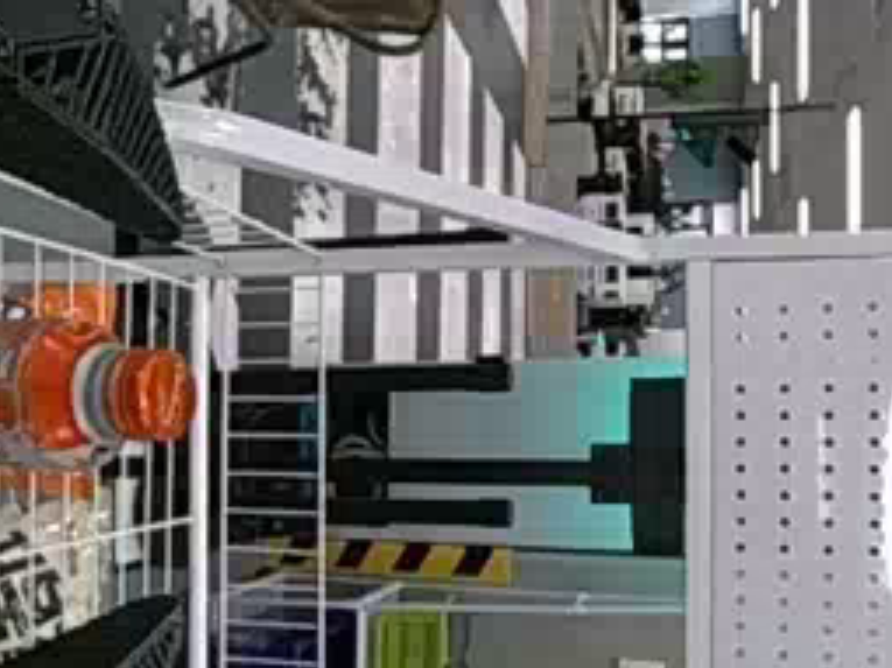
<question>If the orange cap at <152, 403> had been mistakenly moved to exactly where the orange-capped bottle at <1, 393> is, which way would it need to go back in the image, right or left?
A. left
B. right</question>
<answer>B. right</answer>
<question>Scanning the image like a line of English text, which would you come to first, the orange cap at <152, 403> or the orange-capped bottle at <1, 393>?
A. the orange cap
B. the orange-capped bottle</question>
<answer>B. the orange-capped bottle</answer>
